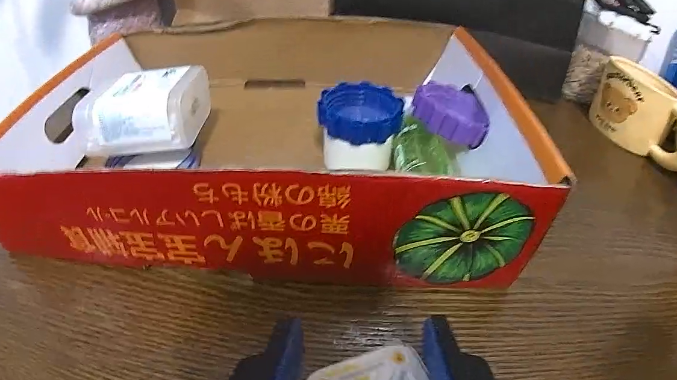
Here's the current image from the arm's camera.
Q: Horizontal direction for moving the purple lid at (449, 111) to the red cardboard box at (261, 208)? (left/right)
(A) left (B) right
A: A
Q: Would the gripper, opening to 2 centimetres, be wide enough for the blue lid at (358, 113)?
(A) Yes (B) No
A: B
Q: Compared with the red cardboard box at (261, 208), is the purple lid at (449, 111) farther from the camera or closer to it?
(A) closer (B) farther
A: B
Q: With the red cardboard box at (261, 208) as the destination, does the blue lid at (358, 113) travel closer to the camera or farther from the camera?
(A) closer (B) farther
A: A
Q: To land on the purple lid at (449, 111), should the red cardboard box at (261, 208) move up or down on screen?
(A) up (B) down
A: A
